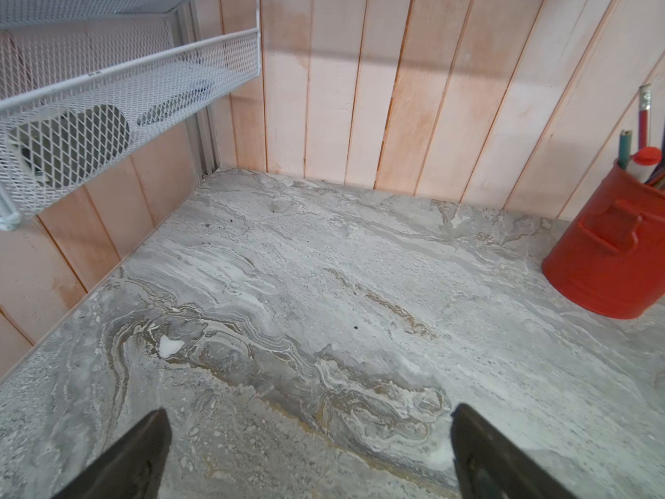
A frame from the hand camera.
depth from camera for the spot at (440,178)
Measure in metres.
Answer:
0.444m
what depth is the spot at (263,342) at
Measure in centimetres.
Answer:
24.1cm
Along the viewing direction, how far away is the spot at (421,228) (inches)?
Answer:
15.2in
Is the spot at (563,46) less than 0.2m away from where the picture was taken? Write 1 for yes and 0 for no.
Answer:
0
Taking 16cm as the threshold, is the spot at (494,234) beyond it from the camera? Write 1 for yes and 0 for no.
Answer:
1
